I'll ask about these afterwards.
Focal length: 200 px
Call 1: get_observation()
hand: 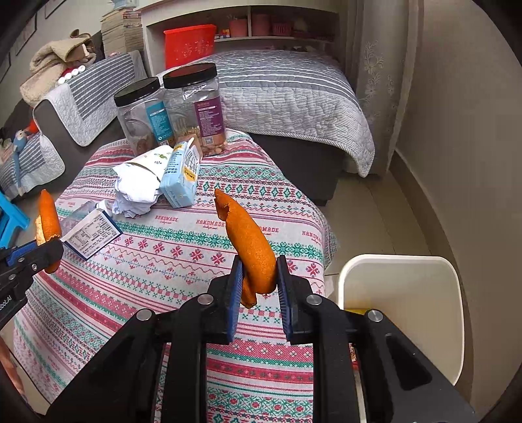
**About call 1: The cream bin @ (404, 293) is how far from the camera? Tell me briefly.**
28.4 centimeters.

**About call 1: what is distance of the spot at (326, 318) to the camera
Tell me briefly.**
Around 6.5 centimeters.

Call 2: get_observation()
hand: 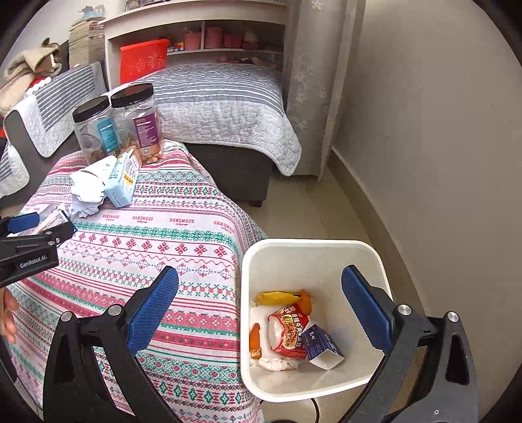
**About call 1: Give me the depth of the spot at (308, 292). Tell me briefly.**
Maybe 8.4 centimeters.

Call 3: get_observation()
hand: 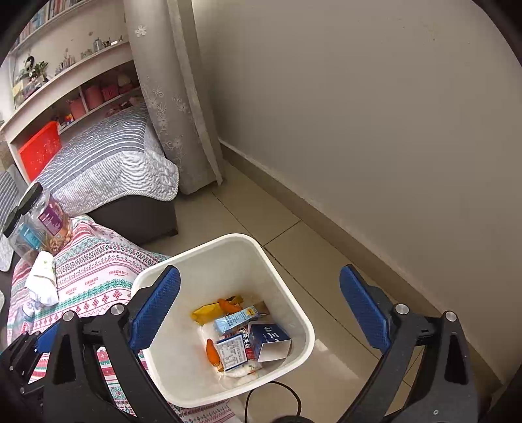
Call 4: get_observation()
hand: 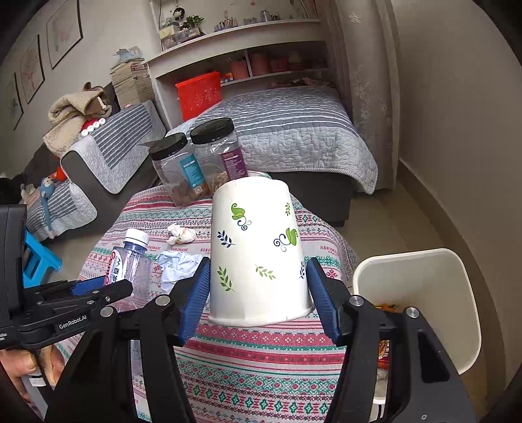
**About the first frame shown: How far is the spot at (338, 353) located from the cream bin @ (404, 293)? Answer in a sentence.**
My estimate is 35.9 centimeters.

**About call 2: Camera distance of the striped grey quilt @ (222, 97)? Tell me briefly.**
Close to 39.6 centimeters.

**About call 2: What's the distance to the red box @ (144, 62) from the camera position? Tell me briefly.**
Maybe 54.4 centimeters.

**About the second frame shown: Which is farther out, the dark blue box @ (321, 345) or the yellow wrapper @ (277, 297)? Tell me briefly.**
The yellow wrapper, I'd say.

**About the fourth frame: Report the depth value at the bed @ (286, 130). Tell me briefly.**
44.6 centimeters.

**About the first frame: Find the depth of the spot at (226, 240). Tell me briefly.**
25.0 centimeters, roughly.

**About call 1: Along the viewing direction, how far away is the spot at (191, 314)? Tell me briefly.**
Estimated at 6.6 centimeters.

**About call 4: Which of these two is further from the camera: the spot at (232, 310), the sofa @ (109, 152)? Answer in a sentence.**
That would be the sofa @ (109, 152).

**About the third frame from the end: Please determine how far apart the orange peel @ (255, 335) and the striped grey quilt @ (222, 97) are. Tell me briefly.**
approx 54.8 centimeters

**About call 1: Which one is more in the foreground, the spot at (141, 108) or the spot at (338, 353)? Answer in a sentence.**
The spot at (338, 353) sits closer.

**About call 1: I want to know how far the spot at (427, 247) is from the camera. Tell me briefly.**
Approximately 50.2 centimeters.

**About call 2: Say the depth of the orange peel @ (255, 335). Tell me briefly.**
About 40.2 centimeters from the camera.

